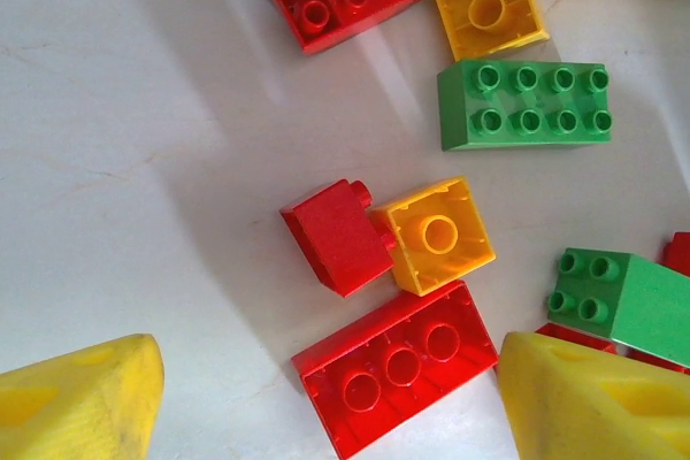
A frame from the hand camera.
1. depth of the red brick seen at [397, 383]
147 mm or so.
